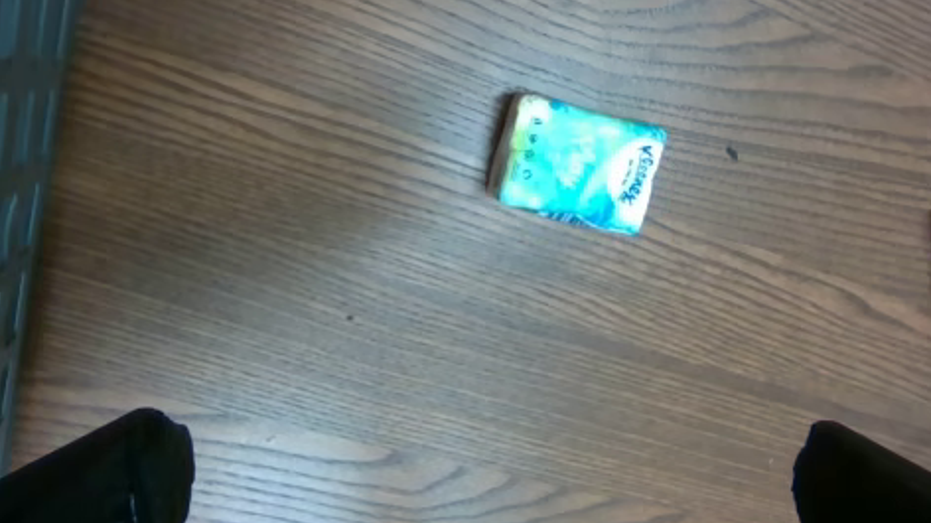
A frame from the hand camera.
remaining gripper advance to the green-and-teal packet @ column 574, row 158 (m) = 0.21
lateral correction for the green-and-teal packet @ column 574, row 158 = right
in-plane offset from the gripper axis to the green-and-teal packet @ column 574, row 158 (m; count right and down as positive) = (0.04, 0.03)
